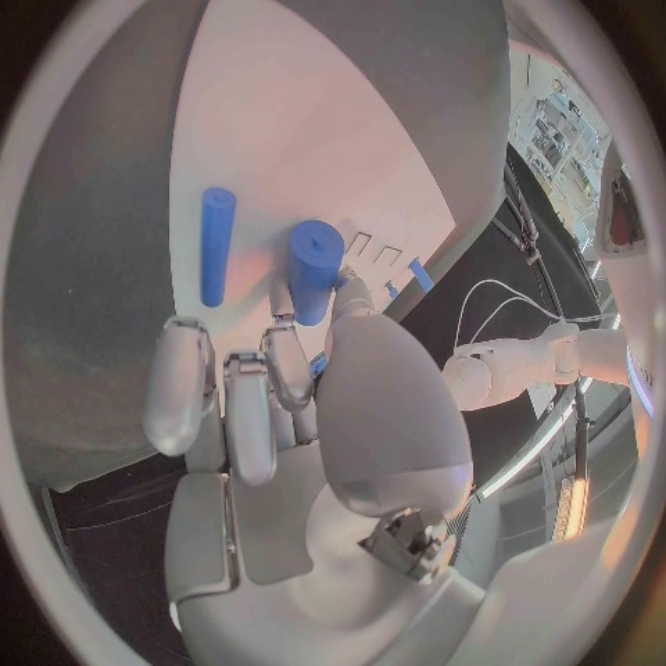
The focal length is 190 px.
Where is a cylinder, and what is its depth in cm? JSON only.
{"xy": [218, 208], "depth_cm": 5.8}
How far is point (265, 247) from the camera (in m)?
0.103
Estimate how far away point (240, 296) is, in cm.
11.9
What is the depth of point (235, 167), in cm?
6.1
